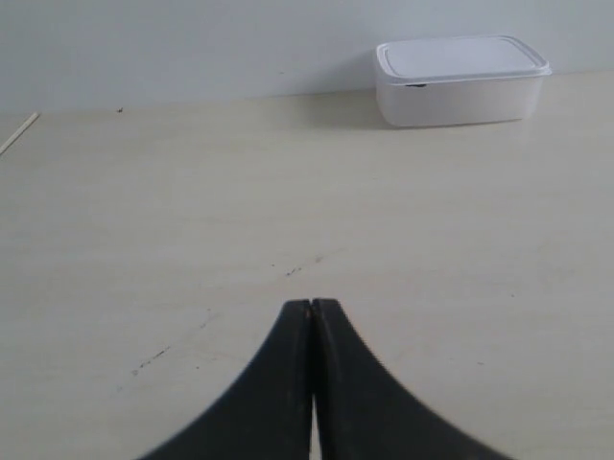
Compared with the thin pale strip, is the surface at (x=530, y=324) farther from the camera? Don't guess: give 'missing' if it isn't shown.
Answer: no
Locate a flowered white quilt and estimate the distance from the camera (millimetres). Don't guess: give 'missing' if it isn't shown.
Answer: missing
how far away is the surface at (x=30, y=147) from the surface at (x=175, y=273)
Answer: 336 millimeters
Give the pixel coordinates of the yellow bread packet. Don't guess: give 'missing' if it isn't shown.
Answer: missing
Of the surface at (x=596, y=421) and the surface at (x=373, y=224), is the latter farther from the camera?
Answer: yes
